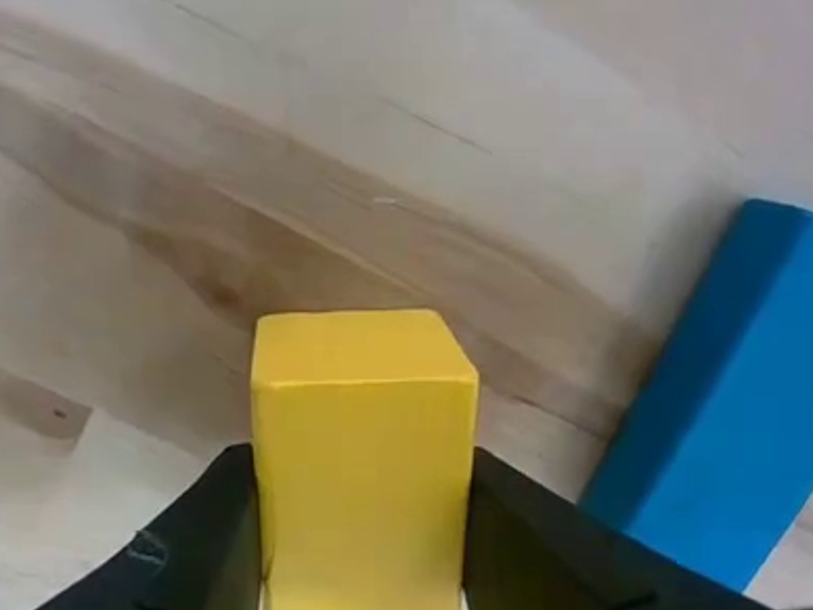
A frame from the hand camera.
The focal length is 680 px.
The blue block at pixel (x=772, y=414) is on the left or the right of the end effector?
right

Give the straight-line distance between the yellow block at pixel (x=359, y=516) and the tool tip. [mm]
15

